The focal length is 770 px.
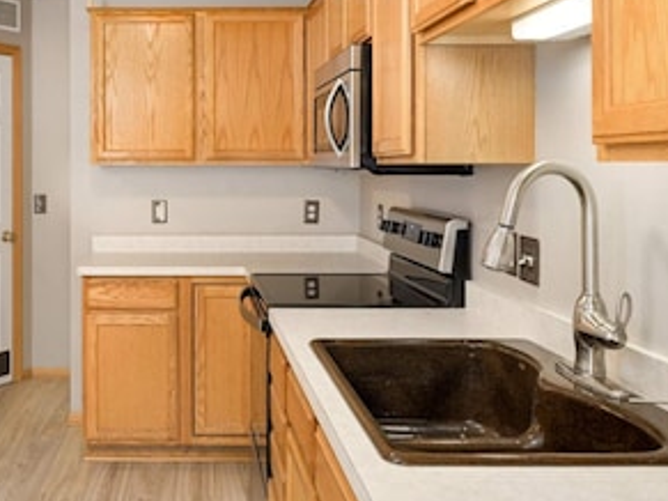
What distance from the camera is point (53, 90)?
4.69 metres

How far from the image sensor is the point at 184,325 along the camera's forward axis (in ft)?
11.9

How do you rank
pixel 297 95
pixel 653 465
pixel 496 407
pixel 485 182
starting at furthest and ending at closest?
1. pixel 297 95
2. pixel 485 182
3. pixel 496 407
4. pixel 653 465

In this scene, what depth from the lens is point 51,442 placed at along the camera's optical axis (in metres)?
3.82

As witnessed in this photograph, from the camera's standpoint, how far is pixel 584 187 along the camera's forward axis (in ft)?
5.61

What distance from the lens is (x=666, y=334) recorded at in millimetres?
1701

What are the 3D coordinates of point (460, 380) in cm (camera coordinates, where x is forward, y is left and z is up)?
(210, -30, -32)

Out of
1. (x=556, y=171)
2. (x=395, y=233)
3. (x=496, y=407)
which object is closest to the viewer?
(x=556, y=171)

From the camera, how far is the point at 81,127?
388 cm

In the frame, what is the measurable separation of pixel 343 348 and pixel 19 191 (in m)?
3.33

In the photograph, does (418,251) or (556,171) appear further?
(418,251)

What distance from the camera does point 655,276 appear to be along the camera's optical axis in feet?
5.69

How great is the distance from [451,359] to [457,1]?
91 centimetres

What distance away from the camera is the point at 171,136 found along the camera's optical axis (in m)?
3.79

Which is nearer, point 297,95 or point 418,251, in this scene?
point 418,251

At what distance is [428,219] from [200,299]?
49.1 inches

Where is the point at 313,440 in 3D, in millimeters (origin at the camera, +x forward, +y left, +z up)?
(1803, 57, -420)

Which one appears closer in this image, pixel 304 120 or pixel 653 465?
pixel 653 465

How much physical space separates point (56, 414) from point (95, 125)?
65.9 inches

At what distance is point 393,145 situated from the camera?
2393mm

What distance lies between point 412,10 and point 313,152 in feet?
5.19

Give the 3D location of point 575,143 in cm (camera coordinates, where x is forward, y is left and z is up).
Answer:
(202, -58, 27)

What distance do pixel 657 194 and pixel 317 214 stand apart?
2609 millimetres
